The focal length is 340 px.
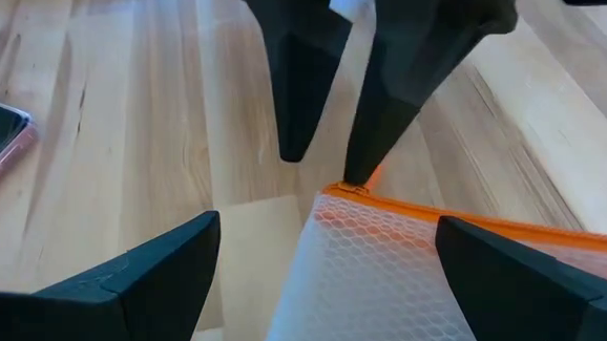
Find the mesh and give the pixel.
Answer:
(382, 283)

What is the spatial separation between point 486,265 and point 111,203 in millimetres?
164

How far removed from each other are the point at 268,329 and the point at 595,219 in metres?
0.161

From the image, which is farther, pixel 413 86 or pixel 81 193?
pixel 81 193

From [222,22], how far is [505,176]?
0.668 feet

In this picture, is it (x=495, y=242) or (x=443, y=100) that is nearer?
(x=495, y=242)

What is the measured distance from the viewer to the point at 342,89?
20.5 centimetres

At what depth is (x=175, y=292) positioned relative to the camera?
0.247 feet

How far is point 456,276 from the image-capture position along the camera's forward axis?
95mm

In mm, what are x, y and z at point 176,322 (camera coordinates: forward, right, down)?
(76, -29, 35)

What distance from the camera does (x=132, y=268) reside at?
67 mm

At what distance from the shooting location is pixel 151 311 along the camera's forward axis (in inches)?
2.59

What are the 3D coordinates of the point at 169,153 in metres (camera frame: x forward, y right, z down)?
(0.182, -0.072, -0.009)

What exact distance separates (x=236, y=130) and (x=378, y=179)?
3.21 inches

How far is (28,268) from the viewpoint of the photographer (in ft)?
0.494

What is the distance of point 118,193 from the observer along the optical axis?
170 mm

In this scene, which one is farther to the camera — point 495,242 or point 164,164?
point 164,164

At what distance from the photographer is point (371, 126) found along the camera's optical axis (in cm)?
11.8
